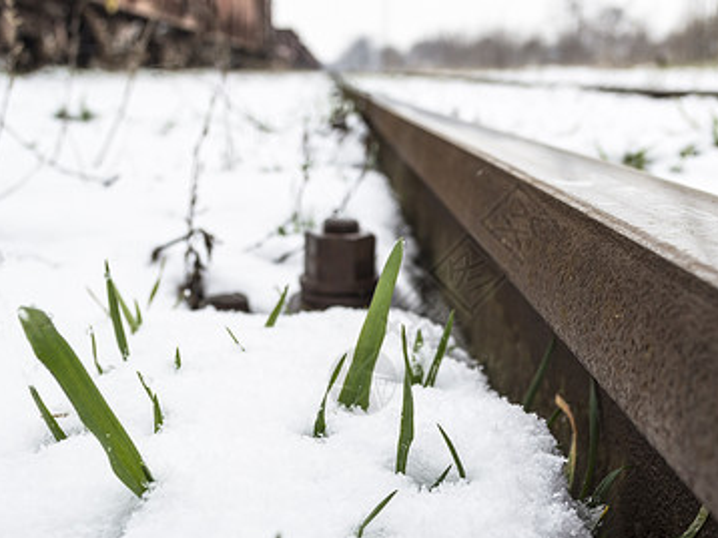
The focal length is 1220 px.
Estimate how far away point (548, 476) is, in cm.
54.3
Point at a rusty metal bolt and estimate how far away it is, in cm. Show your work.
Pixel: (337, 265)
Opposite edges: (325, 308), (349, 219)
Apparent size = sqrt((349 - 325)^2 + (308 - 219)^2) = 92 px
Real size: about 6.0 cm
Depth = focal length * real size / apparent size = 1220 * 6.0 / 92 = 79.6 cm
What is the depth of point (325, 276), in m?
0.802
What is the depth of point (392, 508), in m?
0.508
